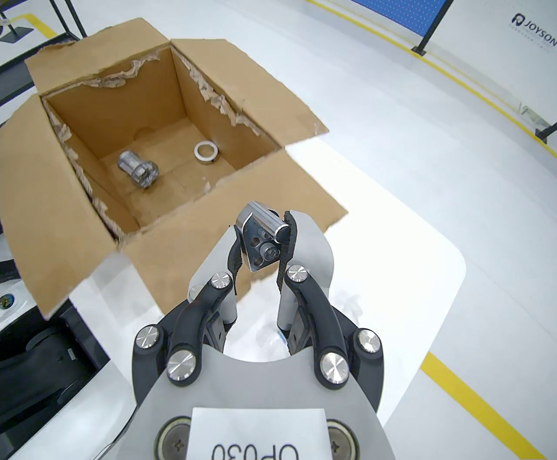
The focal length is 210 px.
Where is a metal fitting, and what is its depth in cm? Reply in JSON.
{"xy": [137, 168], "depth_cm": 39.5}
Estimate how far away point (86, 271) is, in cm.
22.8
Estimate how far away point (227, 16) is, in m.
1.89
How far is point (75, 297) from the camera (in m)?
0.36
